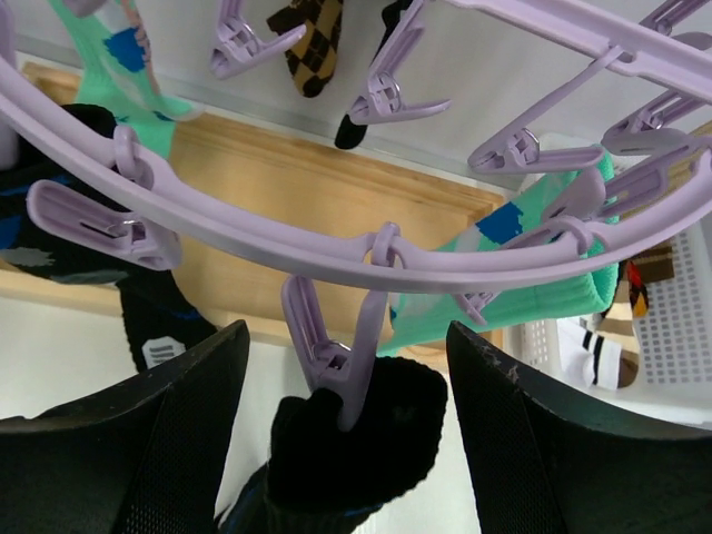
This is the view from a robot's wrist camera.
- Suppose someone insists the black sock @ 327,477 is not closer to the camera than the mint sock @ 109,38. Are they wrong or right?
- wrong
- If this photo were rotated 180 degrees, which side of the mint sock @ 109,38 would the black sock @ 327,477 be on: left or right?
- left
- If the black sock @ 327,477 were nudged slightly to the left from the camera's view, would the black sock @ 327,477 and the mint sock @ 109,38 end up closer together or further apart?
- closer together
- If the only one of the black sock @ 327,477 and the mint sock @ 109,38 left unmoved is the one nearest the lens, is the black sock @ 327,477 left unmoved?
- yes
